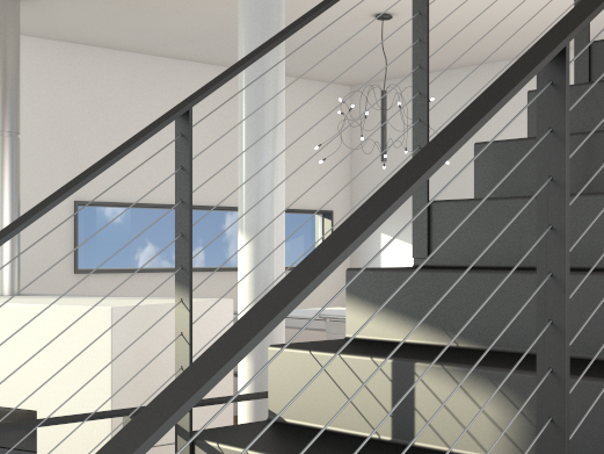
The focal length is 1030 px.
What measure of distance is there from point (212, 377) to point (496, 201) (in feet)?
5.03

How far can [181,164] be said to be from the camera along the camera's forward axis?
2082 millimetres

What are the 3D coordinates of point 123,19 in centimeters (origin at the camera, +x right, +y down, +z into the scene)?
(-89, -104, 516)

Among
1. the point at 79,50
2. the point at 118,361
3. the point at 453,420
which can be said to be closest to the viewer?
the point at 453,420

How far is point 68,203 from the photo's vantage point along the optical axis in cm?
571

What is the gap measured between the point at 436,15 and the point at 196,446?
138 inches

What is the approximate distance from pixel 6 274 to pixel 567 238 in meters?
3.51

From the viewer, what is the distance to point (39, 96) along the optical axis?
560 centimetres

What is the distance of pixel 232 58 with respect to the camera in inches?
245

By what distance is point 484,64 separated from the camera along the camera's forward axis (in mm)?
6403

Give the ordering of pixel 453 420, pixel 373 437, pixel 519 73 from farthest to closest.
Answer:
pixel 373 437, pixel 453 420, pixel 519 73

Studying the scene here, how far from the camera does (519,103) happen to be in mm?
6204

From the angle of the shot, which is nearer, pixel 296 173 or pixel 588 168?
pixel 588 168

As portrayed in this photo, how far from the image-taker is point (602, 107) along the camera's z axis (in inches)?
109

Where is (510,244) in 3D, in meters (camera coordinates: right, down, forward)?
(0.48, 0.04, 2.39)

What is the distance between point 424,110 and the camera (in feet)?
8.43

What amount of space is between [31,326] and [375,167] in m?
3.70

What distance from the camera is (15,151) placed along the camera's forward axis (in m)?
4.57

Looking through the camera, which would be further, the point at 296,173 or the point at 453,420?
the point at 296,173

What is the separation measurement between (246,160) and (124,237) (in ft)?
9.91

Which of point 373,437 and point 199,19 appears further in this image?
point 199,19

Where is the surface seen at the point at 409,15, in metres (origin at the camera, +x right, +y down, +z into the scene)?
(0.53, -1.04, 5.10)

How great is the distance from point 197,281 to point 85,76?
1412 mm
